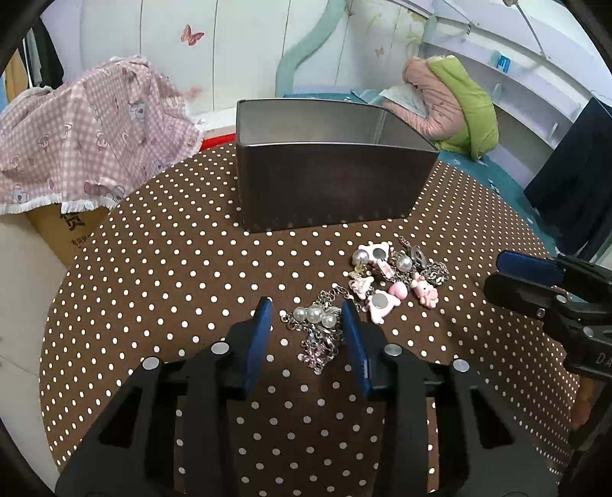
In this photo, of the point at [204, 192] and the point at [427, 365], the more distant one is the point at [204, 192].
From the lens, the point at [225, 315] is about 124mm away.
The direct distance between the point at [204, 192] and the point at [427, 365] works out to 199mm.
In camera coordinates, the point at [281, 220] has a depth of 162mm.
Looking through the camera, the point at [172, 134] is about 827mm away.
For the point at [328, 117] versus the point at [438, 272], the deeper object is the point at [328, 117].
